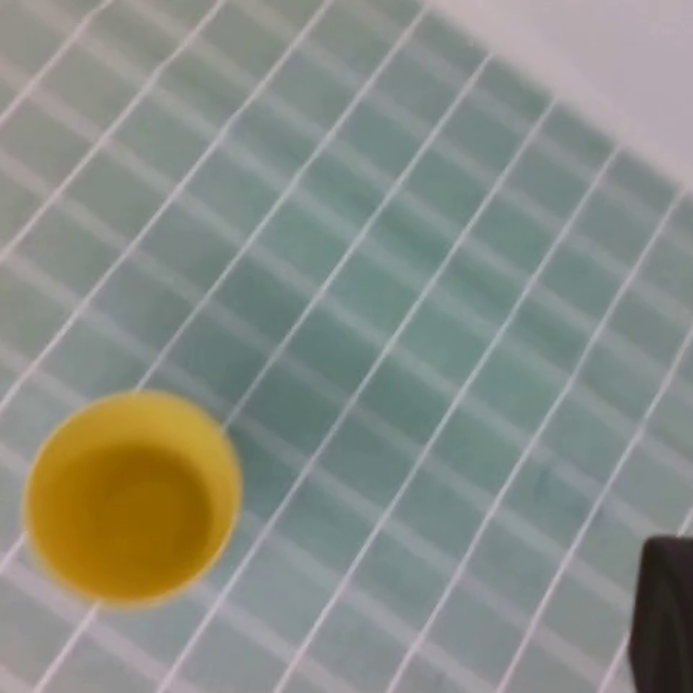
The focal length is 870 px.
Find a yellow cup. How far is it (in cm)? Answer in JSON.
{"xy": [134, 484], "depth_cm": 41.3}
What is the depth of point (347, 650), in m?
0.448
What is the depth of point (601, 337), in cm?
51.7
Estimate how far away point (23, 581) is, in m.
0.427
